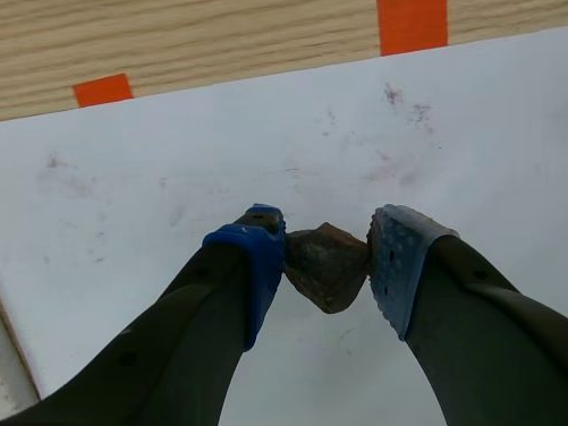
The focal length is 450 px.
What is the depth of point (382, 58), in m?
0.136
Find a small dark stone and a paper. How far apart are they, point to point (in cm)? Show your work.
Small dark stone: at (327, 261), depth ≈ 13.4 cm
Paper: at (498, 136), depth ≈ 14.1 cm
Offset across the image ≈ 6.8 cm
Depth offset = 14.1 − 13.4 = 0.7 cm
Straight-line distance = √(offset across the image² + depth offset²) = √(6.8² + 0.7²) = 6.8 cm
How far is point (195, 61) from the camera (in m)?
0.142
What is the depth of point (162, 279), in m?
0.171
